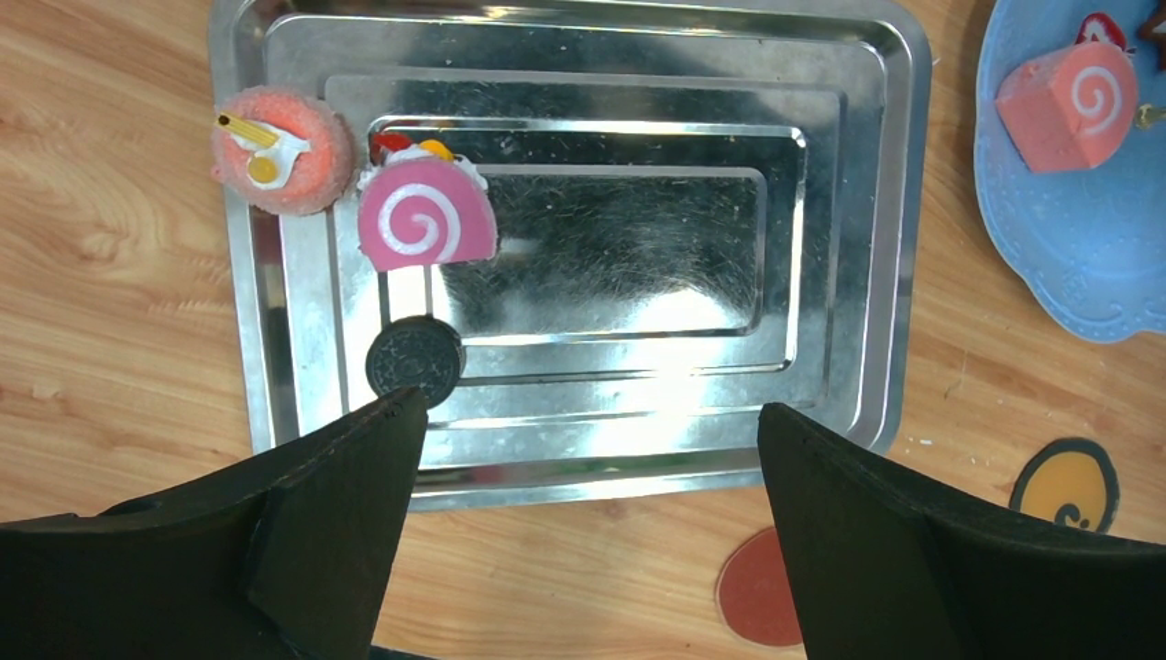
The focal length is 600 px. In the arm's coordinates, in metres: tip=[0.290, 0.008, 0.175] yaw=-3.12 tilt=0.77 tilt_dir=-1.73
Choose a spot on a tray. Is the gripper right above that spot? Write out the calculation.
Tray: pixel (690, 136)
Where the gripper would land: (541, 332)
Offset right in the image ≈ 0.075 m
Offset up in the image ≈ 0.102 m
Image right, in the arm's axes = (cos(yaw), sin(yaw)) = (cos(-3.12), sin(-3.12)) = (-1.000, -0.022)
Image up, in the arm's axes = (-sin(yaw), cos(yaw)) = (0.022, -1.000)
Move = offset right * image right + offset up * image up = 0.075 * (-1.000, -0.022) + 0.102 * (0.022, -1.000) = (-0.073, -0.104) m
Target = tip + move = (0.290, 0.008) + (-0.073, -0.104) = (0.217, -0.096) m
Distance to move = sqrt((-0.073)^2 + (-0.104)^2) = 0.127 m
Lined up (within 0.02 m)? 0.127 >= 0.02, so no
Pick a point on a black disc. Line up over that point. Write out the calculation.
Black disc: pixel (414, 358)
Where the gripper would land: (541, 332)
Offset right in the image ≈ -0.062 m
Offset up in the image ≈ -0.011 m
Image right, in the arm's axes = (cos(yaw), sin(yaw)) = (cos(-3.12), sin(-3.12)) = (-1.000, -0.022)
Image up, in the arm's axes = (-sin(yaw), cos(yaw)) = (0.022, -1.000)
Move = offset right * image right + offset up * image up = -0.062 * (-1.000, -0.022) + (-0.011) * (0.022, -1.000) = (0.062, 0.012) m
Target = tip + move = (0.290, 0.008) + (0.062, 0.012) = (0.352, 0.020) m
Distance to move = sqrt(0.062^2 + 0.012^2) = 0.063 m
Lined up already (within 0.02 m)? 0.063 >= 0.02, so no
